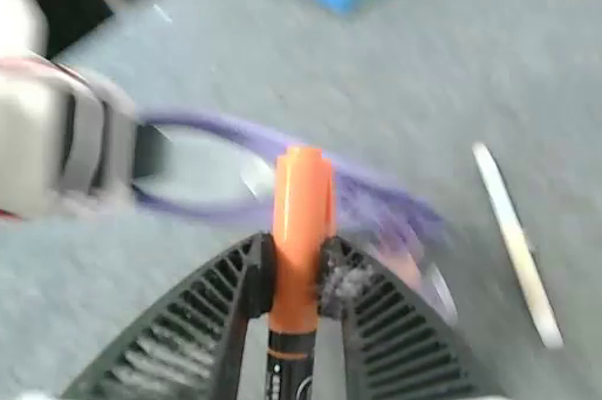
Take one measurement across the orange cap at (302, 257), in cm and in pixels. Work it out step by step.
True span ≈ 4.5 cm
Edges: (300, 333), (305, 148)
Apparent span = sqrt((305 - 300)^2 + (333 - 148)^2) = 185 px
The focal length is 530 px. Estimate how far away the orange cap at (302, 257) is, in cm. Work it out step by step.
Depth = focal length * true span / apparent span = 530 * 4.5 / 185 = 12.9 cm
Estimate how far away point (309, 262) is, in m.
0.13
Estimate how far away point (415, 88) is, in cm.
47.5
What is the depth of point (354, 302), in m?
0.11
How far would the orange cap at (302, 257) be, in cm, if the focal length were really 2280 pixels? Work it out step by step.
Depth = focal length * true span / apparent span = 2280 * 4.5 / 185 = 55.5 cm
